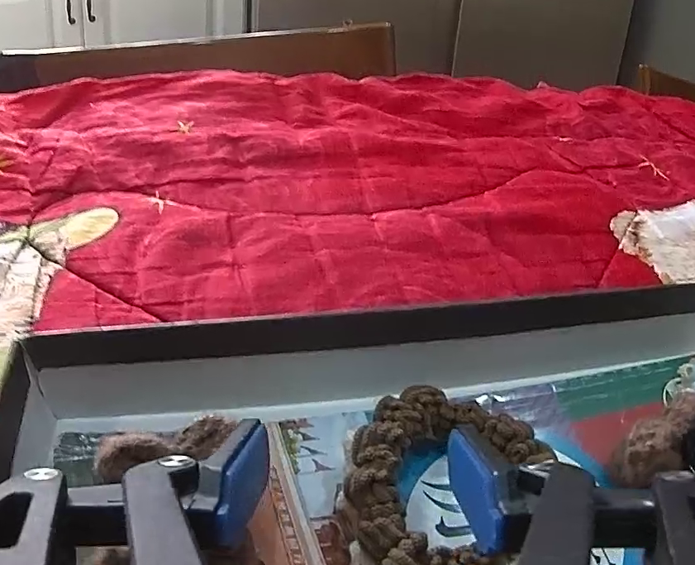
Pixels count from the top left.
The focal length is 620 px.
The camera's distance to the spot at pixel 537,255 is greater than its distance to the spot at pixel 674,316 by 0.079 m.
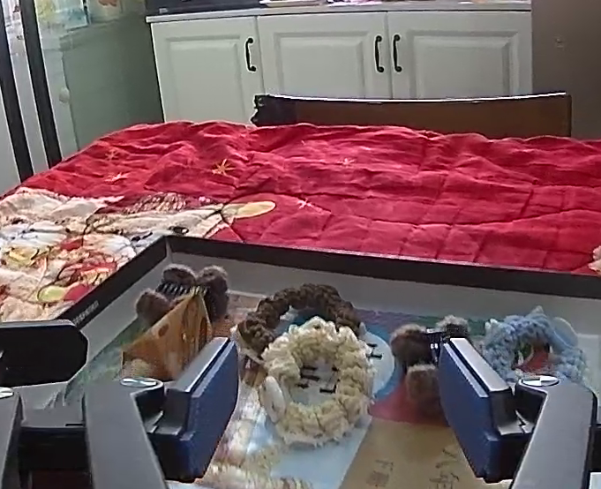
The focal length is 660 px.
The camera's distance to the spot at pixel 553,192 is greater than its distance to the spot at pixel 334,448 by 0.251 m.
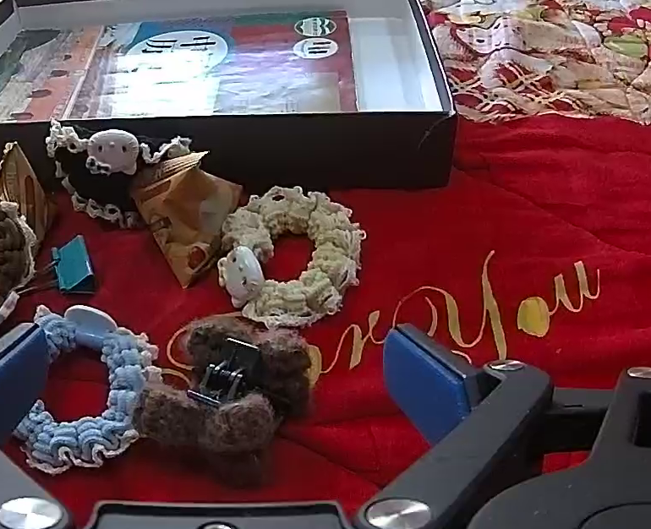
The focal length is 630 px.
The camera's distance to the spot at pixel 53,294 is greater than its distance to the spot at pixel 484,464 by 0.179 m.
